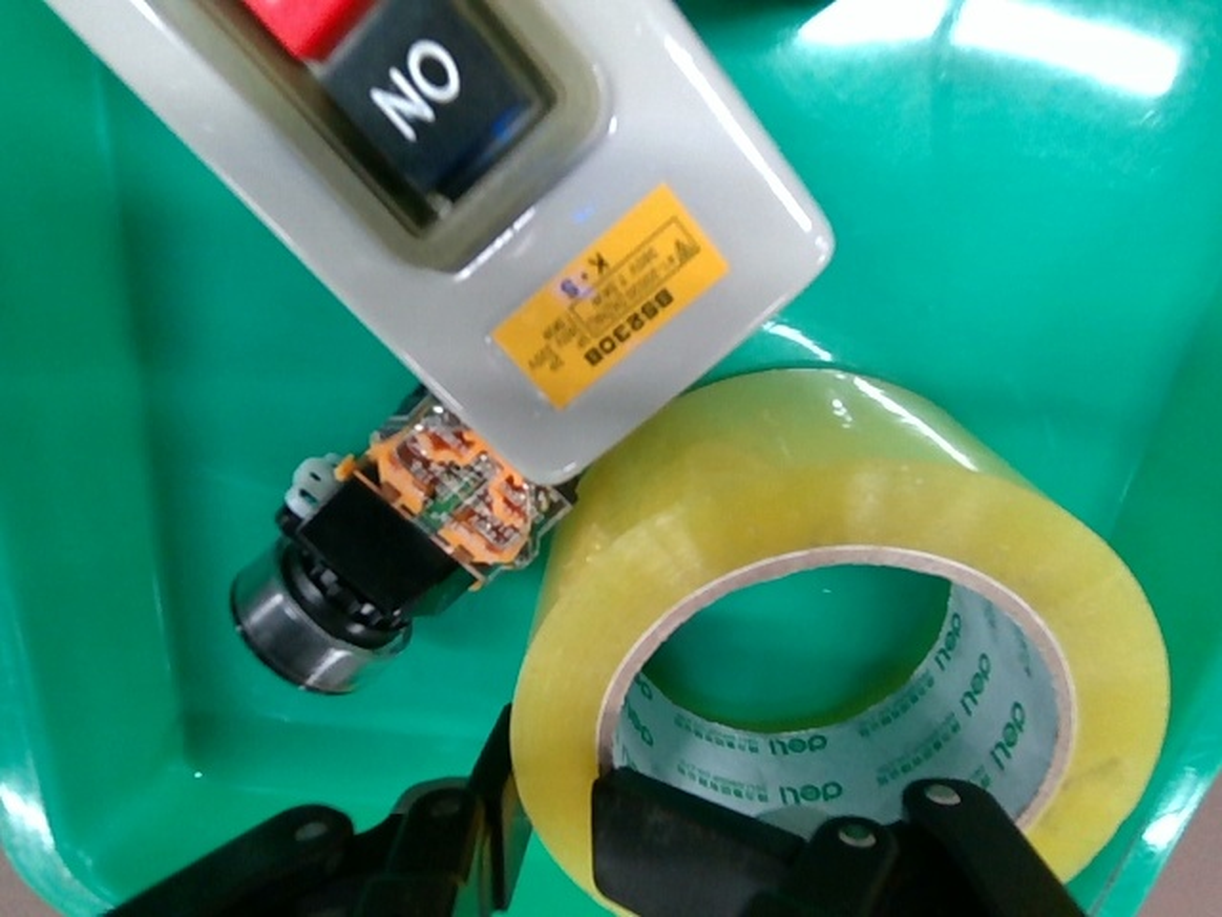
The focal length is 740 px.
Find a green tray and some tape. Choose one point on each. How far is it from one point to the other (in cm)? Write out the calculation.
Green tray: at (1020, 199), depth ≈ 13.8 cm
Tape: at (770, 476), depth ≈ 10.6 cm
Gap across the image ≈ 7.5 cm
Depth gap = 13.8 − 10.6 = 3.2 cm
Total distance = √(gap across the image² + depth gap²) = √(7.5² + 3.2²) = 8.2 cm
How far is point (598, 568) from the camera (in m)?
0.111
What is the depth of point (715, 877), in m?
0.108
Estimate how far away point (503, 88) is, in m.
0.086
